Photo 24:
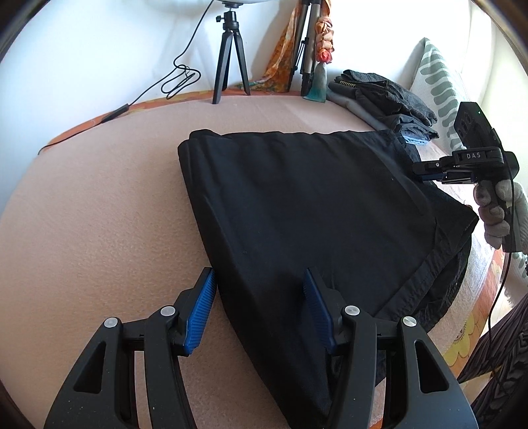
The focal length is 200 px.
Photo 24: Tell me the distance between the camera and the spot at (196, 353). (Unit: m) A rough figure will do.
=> About 0.10m.
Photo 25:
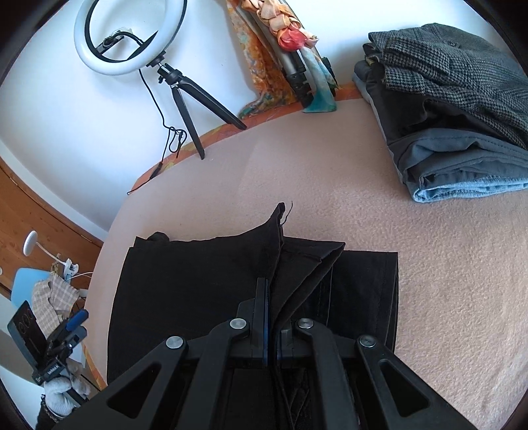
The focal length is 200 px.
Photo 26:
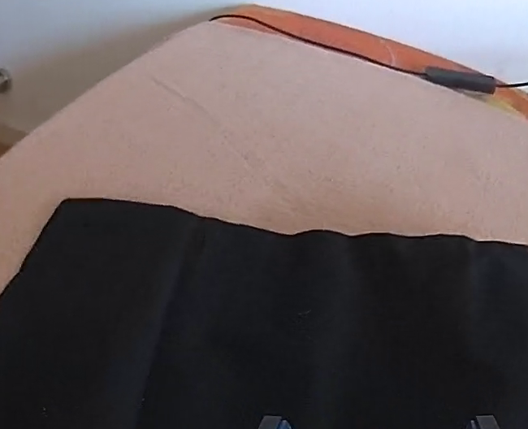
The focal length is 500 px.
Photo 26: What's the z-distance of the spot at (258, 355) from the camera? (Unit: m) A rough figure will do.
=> About 0.20m.
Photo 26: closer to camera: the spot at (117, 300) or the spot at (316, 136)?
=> The spot at (117, 300).
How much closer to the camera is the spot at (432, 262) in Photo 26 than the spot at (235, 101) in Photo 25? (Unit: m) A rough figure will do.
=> 0.14m.
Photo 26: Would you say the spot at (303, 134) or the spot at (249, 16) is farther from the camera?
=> The spot at (249, 16).
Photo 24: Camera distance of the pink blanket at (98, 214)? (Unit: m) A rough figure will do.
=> About 0.16m.
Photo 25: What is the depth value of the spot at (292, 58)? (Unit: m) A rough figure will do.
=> About 0.21m.
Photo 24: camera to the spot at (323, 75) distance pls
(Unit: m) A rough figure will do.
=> About 0.37m.
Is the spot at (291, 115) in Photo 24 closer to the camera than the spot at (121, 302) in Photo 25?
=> No.
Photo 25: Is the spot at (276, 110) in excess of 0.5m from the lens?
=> No.
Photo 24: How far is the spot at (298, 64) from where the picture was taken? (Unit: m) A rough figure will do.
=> About 0.39m.
